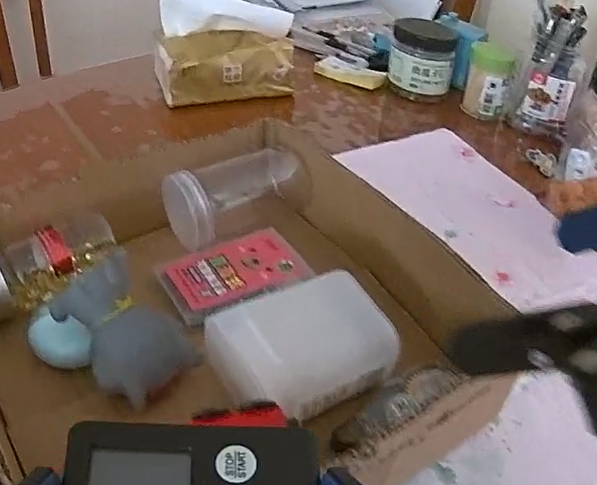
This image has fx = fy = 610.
In the real scene, the spot at pixel (x=309, y=237) and the spot at pixel (x=561, y=171) are separated by 0.248 meters, point to point.
Of the spot at pixel (x=551, y=394) and the spot at pixel (x=561, y=171), the one farther from the camera is the spot at pixel (x=561, y=171).
The z-distance from the camera to the spot at pixel (x=506, y=178) is 0.542 meters.
The spot at pixel (x=291, y=77) is more remote from the camera than the spot at pixel (x=12, y=357) by 0.295 meters.
